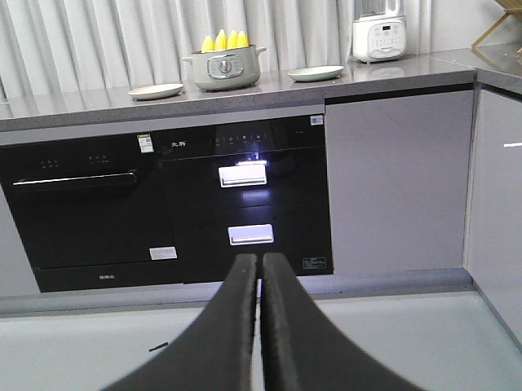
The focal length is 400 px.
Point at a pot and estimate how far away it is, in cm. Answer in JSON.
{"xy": [231, 68], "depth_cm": 135.5}
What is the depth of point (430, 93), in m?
1.260
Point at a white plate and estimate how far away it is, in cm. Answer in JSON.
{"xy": [314, 73], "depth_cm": 134.8}
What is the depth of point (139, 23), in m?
1.846
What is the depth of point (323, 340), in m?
0.074
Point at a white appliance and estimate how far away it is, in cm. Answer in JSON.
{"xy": [379, 19], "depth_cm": 157.7}
